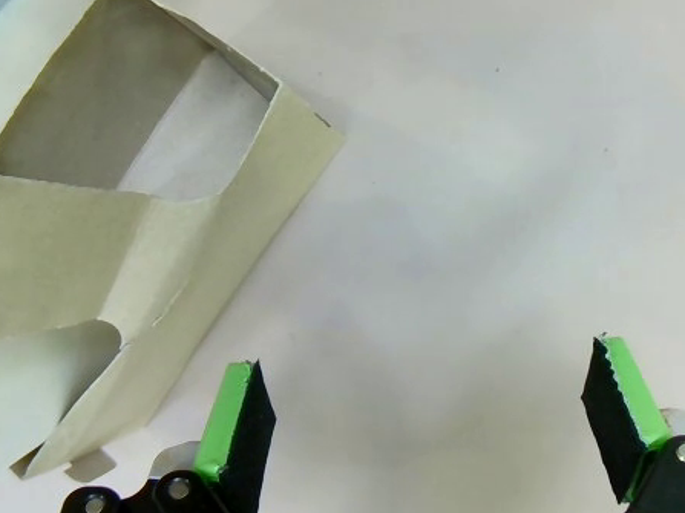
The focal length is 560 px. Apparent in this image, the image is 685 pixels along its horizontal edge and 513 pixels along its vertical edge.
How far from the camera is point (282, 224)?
0.835 feet

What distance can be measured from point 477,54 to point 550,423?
169 mm

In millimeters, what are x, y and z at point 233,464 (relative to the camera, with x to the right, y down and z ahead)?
(-22, 42, 106)

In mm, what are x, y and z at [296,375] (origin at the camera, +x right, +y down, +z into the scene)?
(-22, 55, 253)

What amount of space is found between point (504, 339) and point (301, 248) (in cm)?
9.9

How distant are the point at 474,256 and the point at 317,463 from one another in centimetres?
12.1

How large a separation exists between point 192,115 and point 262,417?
0.605ft

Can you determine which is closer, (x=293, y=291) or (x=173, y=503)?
(x=173, y=503)

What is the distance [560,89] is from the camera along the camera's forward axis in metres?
0.225

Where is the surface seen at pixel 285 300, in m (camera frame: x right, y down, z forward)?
(-0.026, 0.020, 0.255)

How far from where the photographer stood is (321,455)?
25.0 centimetres

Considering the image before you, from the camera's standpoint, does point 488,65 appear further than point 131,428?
No

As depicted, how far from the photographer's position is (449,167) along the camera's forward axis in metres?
0.237

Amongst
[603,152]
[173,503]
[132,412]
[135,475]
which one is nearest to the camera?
[173,503]

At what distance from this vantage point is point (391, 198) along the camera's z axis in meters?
0.243

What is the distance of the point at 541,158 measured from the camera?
0.227 m

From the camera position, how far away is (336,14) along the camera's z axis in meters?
0.250

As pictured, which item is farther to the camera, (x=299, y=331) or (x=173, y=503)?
(x=299, y=331)

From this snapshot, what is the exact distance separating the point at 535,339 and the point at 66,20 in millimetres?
317

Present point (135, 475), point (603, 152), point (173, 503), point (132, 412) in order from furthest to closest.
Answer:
point (135, 475) > point (132, 412) > point (603, 152) > point (173, 503)

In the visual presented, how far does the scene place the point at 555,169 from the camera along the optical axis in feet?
0.739

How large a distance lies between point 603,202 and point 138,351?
0.667ft

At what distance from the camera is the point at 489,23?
9.14 inches
